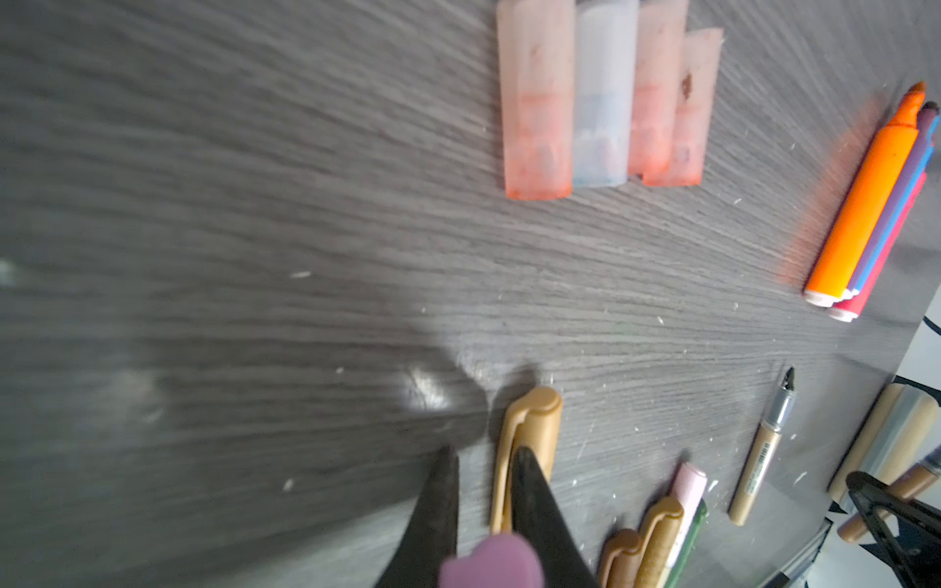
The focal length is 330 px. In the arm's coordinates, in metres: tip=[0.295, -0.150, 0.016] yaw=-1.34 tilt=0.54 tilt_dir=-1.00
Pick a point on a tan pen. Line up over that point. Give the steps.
Tan pen: pixel (779, 409)
Where the gripper would land: (468, 454)
Error right in the image: about 0.228 m
Error up in the image: about -0.064 m (measured in the arm's xy plane; from this camera angle, the point appears above the landing spot)
Image right, in the arm's axes = (cos(yaw), sin(yaw)) = (cos(-1.34), sin(-1.34)) = (0.229, -0.973)
Image up, in the arm's axes = (-sin(yaw), cos(yaw)) = (0.973, 0.229)
Move = error right * image right + error up * image up = 0.228 * (0.229, -0.973) + (-0.064) * (0.973, 0.229) = (-0.010, -0.237) m
Goal = tip + move = (0.295, -0.150) + (-0.010, -0.237) = (0.285, -0.387) m
Length of the move = sqrt((-0.010)^2 + (-0.237)^2) = 0.237 m
Already lined up (within 0.02 m)? 0.237 >= 0.02, so no
